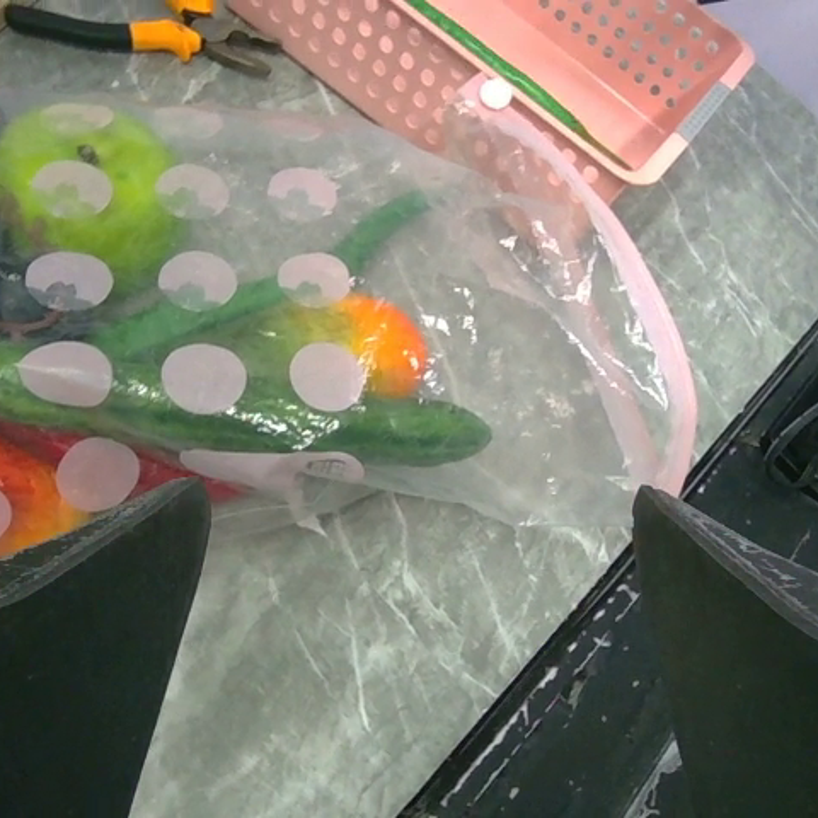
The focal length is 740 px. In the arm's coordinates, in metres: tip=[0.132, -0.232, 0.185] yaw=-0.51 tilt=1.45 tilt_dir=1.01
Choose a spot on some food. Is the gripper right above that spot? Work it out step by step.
Food: pixel (155, 403)
Where the gripper would land: (277, 673)
Gap right in the picture ≈ -0.060 m
Gap up in the picture ≈ 0.063 m
Picture right, in the arm's axes = (cos(yaw), sin(yaw)) = (cos(-0.51), sin(-0.51)) = (0.873, -0.488)
Picture up, in the arm's axes = (-sin(yaw), cos(yaw)) = (0.488, 0.873)
Move = gap right × picture right + gap up × picture up = -0.060 × (0.873, -0.488) + 0.063 × (0.488, 0.873) = (-0.022, 0.084) m
Target = tip + move = (0.132, -0.232) + (-0.022, 0.084) = (0.110, -0.148) m
Distance to move = √((-0.022)² + 0.084²) = 0.087 m
Lined up (within 0.02 m)? 0.087 ≥ 0.02, so no
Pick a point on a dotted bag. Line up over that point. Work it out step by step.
Dotted bag: pixel (241, 309)
Where the gripper would land: (277, 673)
Gap right in the picture ≈ -0.040 m
Gap up in the picture ≈ 0.102 m
Picture right, in the arm's axes = (cos(yaw), sin(yaw)) = (cos(-0.51), sin(-0.51)) = (0.873, -0.488)
Picture up, in the arm's axes = (-sin(yaw), cos(yaw)) = (0.488, 0.873)
Move = gap right × picture right + gap up × picture up = -0.040 × (0.873, -0.488) + 0.102 × (0.488, 0.873) = (0.015, 0.109) m
Target = tip + move = (0.132, -0.232) + (0.015, 0.109) = (0.147, -0.123) m
Distance to move = √(0.015² + 0.109²) = 0.110 m
Lined up to begin with (within 0.02 m)? 0.110 ≥ 0.02, so no
